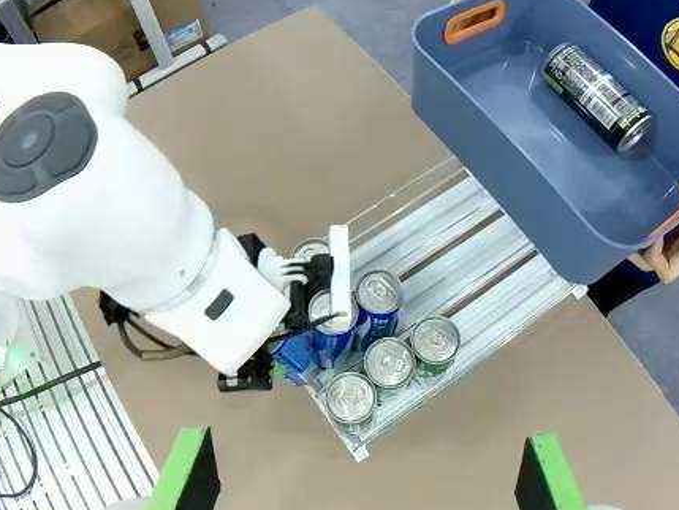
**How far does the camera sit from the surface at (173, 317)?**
35.5 cm

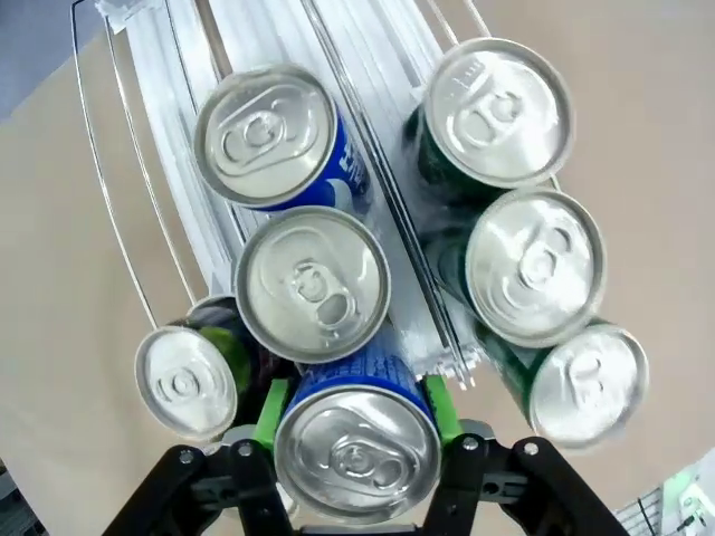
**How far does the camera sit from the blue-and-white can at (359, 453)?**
10.8 cm

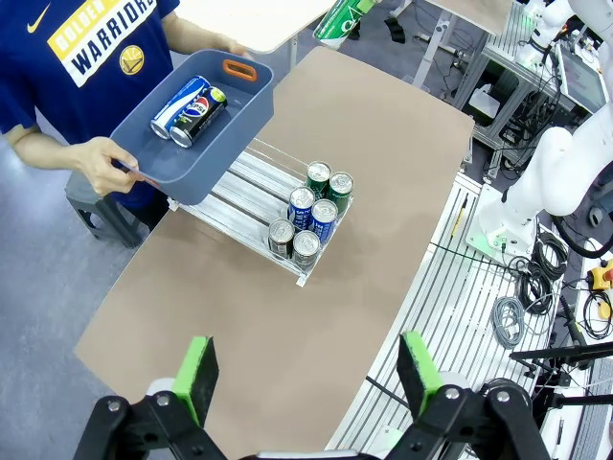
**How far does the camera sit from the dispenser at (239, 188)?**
83.3 cm

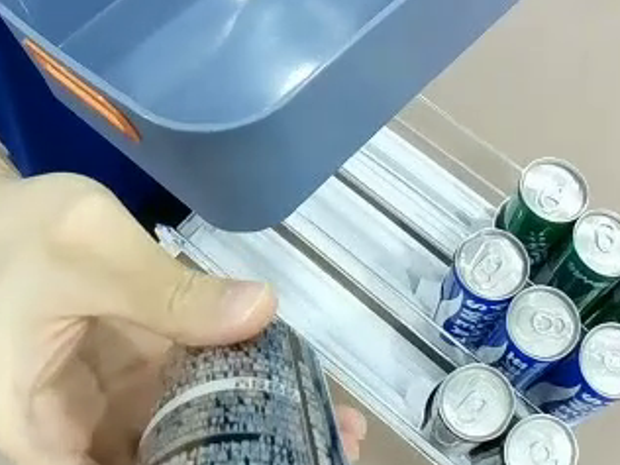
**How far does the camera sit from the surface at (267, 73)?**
39.3 cm

